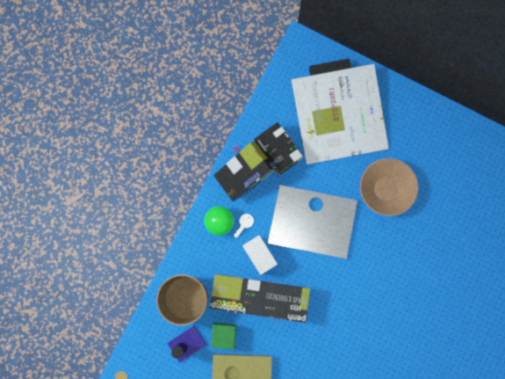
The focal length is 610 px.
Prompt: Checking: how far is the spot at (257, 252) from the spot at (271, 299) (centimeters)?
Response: ~9 cm

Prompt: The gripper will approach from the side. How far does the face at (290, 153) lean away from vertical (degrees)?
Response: ~90 degrees

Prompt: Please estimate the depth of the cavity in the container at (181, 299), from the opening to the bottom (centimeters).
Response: ~7 cm

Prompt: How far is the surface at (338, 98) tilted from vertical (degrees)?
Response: ~80 degrees

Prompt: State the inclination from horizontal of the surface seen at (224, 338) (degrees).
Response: ~0 degrees

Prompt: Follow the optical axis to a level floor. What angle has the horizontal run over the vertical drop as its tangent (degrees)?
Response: ~7 degrees

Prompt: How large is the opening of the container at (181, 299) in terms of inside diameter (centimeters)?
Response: ~9 cm

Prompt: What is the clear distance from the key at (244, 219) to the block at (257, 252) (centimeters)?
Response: ~2 cm

